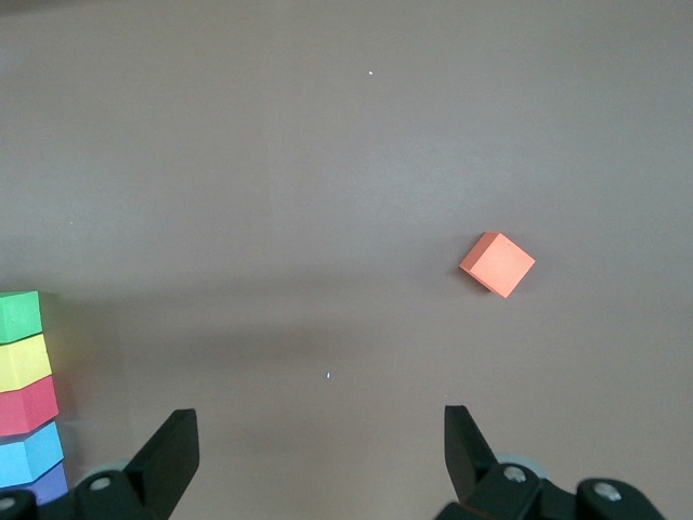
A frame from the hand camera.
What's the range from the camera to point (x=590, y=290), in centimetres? 59 centimetres.
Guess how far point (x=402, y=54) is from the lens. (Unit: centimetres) 57 centimetres.
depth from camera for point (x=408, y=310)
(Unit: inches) 24 inches.
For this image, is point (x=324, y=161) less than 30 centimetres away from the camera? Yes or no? No.
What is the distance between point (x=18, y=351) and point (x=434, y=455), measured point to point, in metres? 0.60 metres.
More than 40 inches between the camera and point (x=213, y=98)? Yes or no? No.
